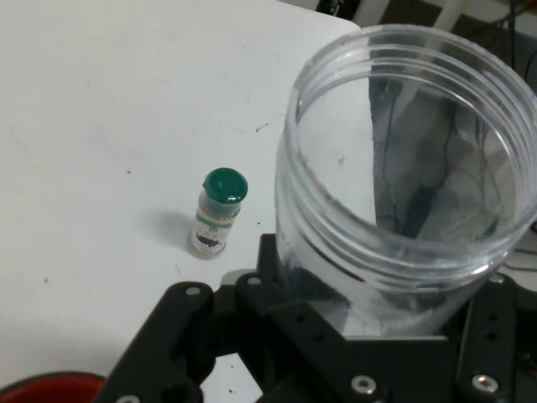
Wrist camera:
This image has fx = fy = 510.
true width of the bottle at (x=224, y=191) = 0.033m
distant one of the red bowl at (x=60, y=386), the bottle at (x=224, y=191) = the bottle
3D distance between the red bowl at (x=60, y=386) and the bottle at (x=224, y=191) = 0.186m
